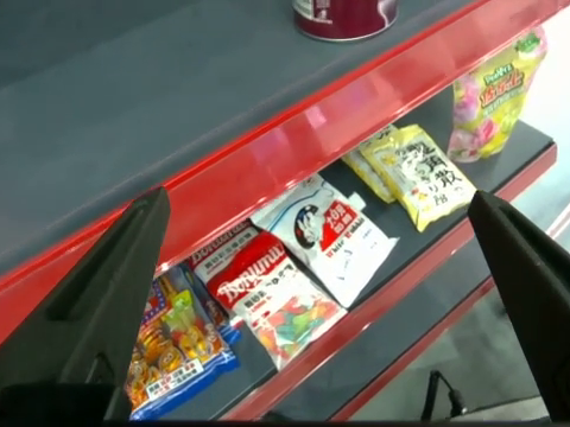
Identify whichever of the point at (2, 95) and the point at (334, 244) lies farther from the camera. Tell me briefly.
The point at (334, 244) sits farther back.
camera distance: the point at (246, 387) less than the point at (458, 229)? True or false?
True
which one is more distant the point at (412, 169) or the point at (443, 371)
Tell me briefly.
It would be the point at (443, 371).
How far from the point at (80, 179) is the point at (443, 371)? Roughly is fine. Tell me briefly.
About 1016 mm, straight-line.
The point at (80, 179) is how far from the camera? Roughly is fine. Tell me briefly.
I'd estimate 195 mm.
